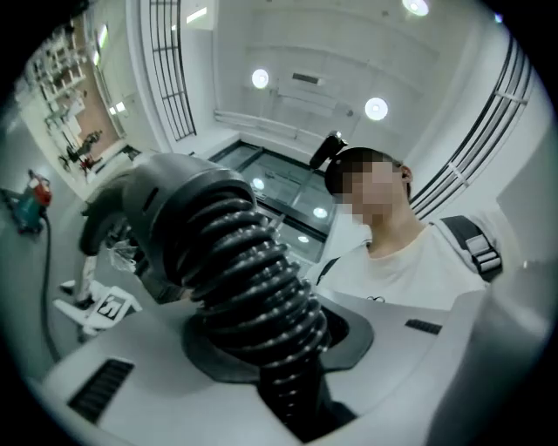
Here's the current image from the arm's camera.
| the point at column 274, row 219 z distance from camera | 2.58 metres |
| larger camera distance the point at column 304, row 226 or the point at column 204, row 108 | the point at column 204, row 108 |
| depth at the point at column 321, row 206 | 3.07 metres |
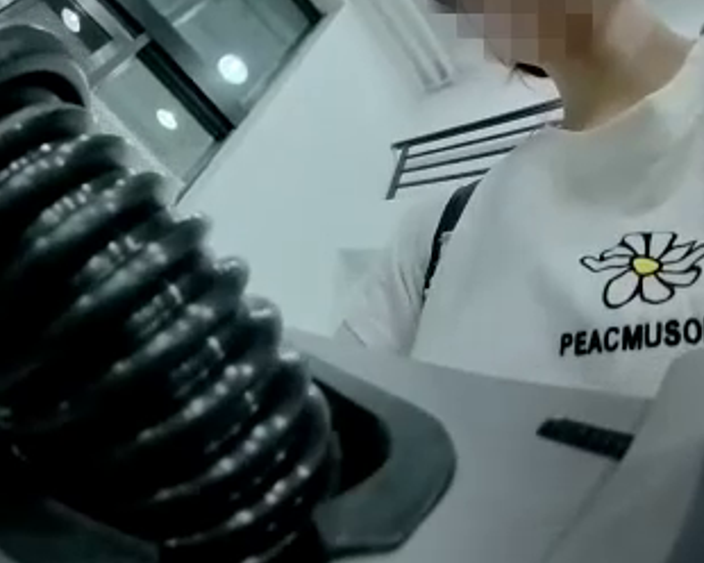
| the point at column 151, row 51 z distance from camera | 1.69 metres |
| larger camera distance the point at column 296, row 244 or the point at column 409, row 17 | the point at column 409, row 17 |
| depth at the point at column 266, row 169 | 2.21 metres |
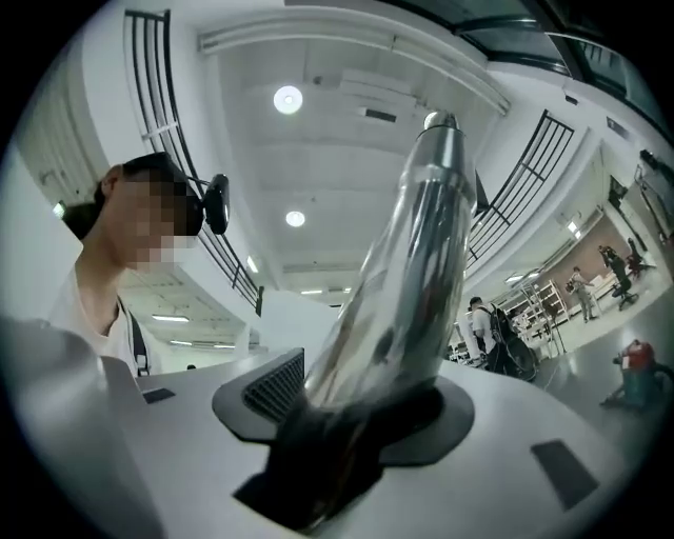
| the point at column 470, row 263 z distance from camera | 3.96 metres |
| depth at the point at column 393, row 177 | 4.69 metres |
